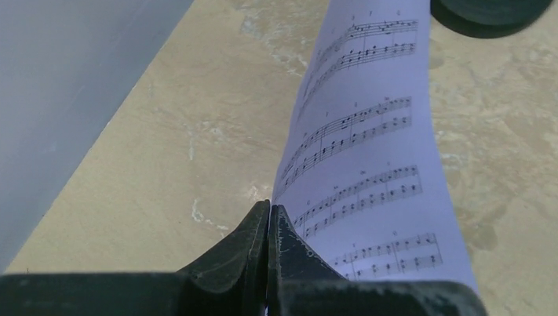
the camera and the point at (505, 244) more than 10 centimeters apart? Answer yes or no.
yes
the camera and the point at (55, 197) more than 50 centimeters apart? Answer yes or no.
no
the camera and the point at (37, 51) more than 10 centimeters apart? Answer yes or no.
yes
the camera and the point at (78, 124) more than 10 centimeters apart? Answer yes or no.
yes
